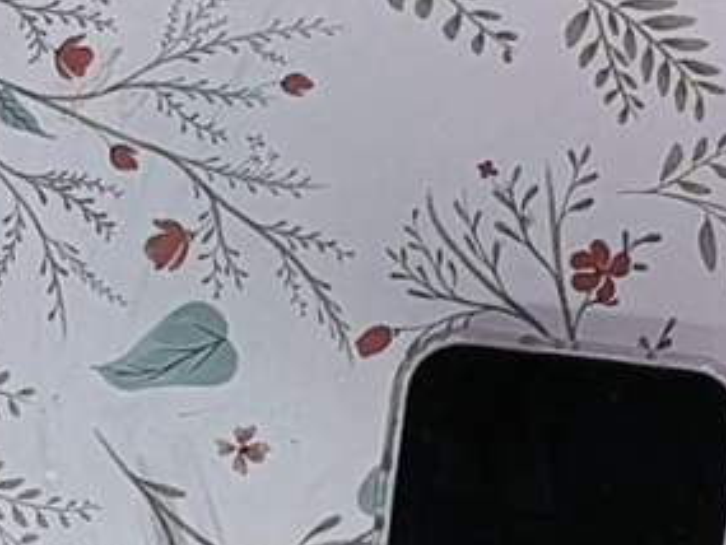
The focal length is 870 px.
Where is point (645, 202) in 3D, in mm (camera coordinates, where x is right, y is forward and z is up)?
(62, 183, 16)

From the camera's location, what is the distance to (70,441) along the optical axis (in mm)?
193

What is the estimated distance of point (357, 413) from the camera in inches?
7.32

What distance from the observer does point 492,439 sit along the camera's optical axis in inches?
6.71

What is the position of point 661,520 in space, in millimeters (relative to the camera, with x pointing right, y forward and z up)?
(60, 164, -50)

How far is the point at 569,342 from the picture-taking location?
0.596 feet

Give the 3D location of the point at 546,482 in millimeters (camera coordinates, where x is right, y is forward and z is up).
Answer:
(37, 168, -42)

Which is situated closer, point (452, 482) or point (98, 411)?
point (452, 482)

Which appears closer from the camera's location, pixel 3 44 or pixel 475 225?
pixel 475 225

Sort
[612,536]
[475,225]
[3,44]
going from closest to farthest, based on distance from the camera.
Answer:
[612,536], [475,225], [3,44]

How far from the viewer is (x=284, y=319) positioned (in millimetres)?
190

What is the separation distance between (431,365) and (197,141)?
0.248ft

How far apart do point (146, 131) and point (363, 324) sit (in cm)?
6.9

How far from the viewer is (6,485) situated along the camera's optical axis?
19.4 centimetres

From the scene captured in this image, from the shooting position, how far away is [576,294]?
18.3cm

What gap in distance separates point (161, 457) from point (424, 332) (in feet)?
0.215

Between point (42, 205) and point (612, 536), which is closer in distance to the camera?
point (612, 536)

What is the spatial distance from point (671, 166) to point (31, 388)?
15.6cm

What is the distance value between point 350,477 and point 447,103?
3.36 inches

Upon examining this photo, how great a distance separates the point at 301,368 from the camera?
0.189 metres

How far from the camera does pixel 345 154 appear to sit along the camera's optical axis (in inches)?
7.59

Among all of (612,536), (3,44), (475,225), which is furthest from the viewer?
(3,44)
